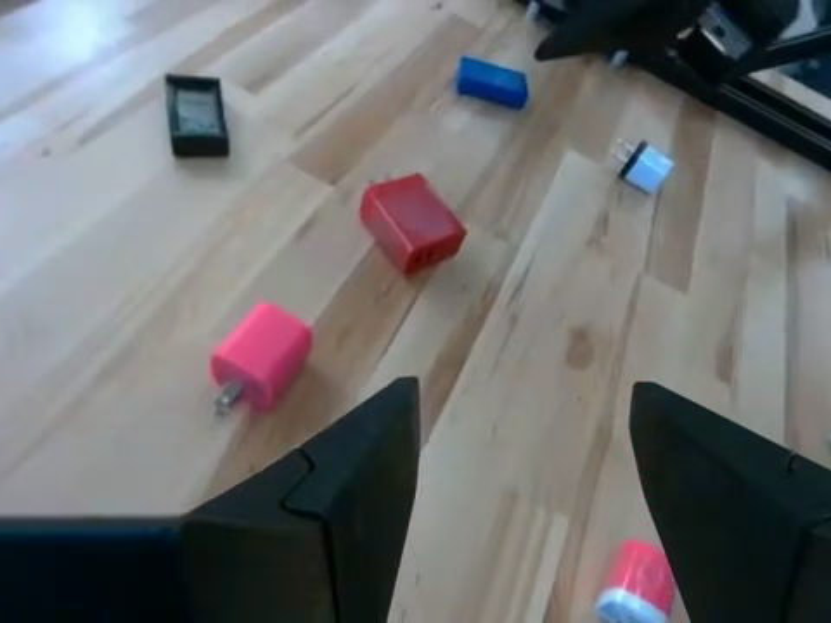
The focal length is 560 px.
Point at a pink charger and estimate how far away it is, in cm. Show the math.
Pixel: (257, 360)
Opposite edges: (218, 412), (291, 317)
Apparent size = √((291 - 218)² + (412 - 317)²) = 120 px
True size ≈ 5.7 cm
Distance = focal length · true size / apparent size = 560 · 5.7 / 120 = 26.6 cm
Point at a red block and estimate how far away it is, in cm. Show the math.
Pixel: (419, 232)
Opposite edges: (378, 184), (441, 260)
Apparent size = √((441 - 378)² + (260 - 184)²) = 99 px
True size ≈ 6.3 cm
Distance = focal length · true size / apparent size = 560 · 6.3 / 99 = 35.6 cm
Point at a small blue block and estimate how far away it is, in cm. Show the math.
Pixel: (492, 83)
Opposite edges: (458, 73), (526, 92)
Apparent size = √((526 - 458)² + (92 - 73)²) = 71 px
True size ≈ 6.2 cm
Distance = focal length · true size / apparent size = 560 · 6.2 / 71 = 48.9 cm
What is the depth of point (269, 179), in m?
0.372
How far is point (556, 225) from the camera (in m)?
0.436
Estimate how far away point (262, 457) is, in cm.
27.4
